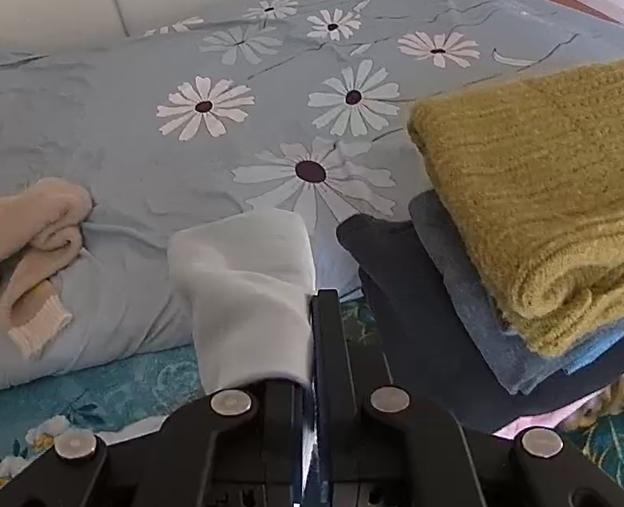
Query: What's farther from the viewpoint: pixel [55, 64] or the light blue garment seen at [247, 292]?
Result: pixel [55, 64]
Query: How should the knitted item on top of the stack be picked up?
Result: Support it from underneath with its folds kept together, and avoid snagging the knit.
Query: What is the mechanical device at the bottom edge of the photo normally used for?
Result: Gripping and moving objects
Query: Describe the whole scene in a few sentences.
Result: A black gripper is holding a piece of white fabric above a surface covered with patterned cloth. A stack of folded textiles sits on the right, topped by a mustard knit, and a beige item lies bunched up on the left. Behind them is a grey-blue cloth printed with large white flowers.
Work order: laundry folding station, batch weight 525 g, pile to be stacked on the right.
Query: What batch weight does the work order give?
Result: 525 g
